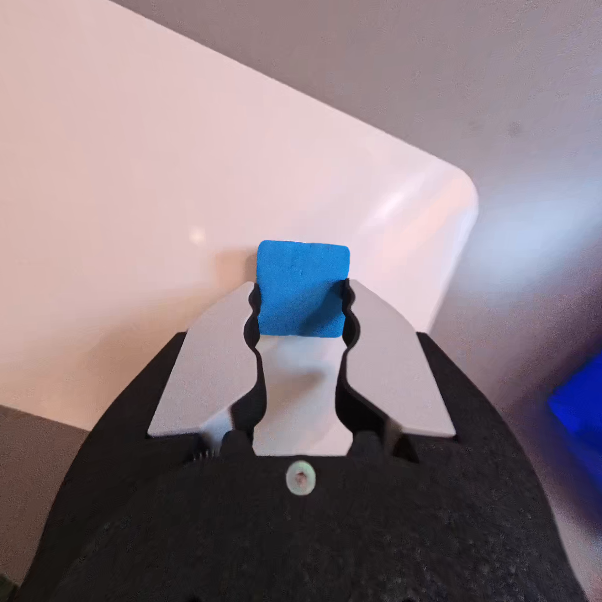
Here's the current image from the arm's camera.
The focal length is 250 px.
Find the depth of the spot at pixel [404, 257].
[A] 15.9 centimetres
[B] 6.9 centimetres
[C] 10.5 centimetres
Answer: A
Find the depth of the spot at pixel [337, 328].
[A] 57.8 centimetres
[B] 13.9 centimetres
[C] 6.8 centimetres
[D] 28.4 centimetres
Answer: B
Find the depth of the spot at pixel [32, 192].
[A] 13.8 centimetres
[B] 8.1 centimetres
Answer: A
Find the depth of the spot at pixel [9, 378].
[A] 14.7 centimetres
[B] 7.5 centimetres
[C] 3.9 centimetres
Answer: A
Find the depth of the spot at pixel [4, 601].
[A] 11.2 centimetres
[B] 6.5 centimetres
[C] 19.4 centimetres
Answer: C
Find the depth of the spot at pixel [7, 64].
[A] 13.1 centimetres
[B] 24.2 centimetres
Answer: A
